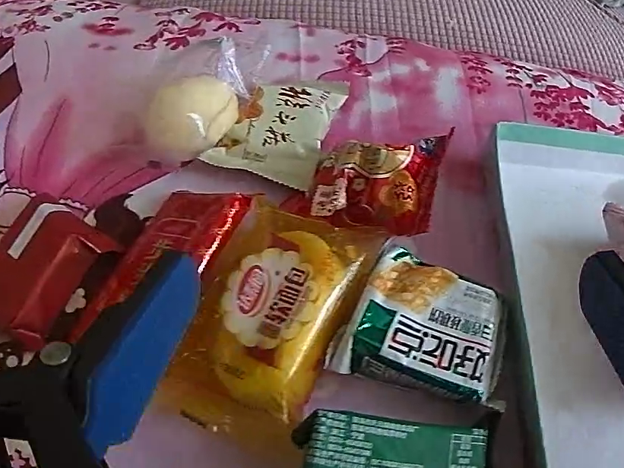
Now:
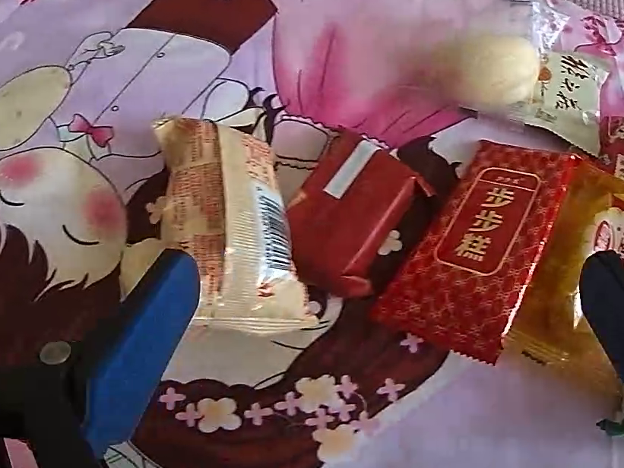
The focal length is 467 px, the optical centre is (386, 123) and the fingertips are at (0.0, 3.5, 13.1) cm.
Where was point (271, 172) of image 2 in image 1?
out of view
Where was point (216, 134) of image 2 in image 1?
out of view
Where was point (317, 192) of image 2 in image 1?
[2, 254]
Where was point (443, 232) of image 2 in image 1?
[111, 288]
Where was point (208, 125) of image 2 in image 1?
out of view
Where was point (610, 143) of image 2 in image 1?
[320, 174]
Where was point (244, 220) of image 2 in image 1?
out of view
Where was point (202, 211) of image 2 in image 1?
out of view
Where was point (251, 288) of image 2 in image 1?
out of view
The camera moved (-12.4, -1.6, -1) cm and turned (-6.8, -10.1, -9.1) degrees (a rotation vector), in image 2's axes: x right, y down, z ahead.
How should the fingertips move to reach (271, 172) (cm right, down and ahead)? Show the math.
In image 1: out of view, so can't triangulate
Estimated depth: about 19.1 cm
Right of the camera = (x - centre x) * depth / focal length = (271 - 386) * 19.1 / 467 = -4.7 cm
Down from the camera = (y - centre y) * depth / focal length = (172 - 123) * 19.1 / 467 = 2.0 cm
Offset = (right, down, depth) - fingertips = (-4.7, 2.0, 19.1) - (0.0, 3.5, 13.1) = (-4.7, -1.5, 6.0) cm
Between the fingers? no
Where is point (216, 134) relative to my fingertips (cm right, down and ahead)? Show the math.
In image 1: out of view, so can't triangulate
Estimated depth: about 18.1 cm
Right of the camera: about -6.9 cm
Down from the camera: about 0.4 cm
Offset = (right, down, depth) - fingertips = (-6.9, 0.4, 18.1) - (0.0, 3.5, 13.1) = (-6.9, -3.1, 5.0) cm
Between the fingers? no
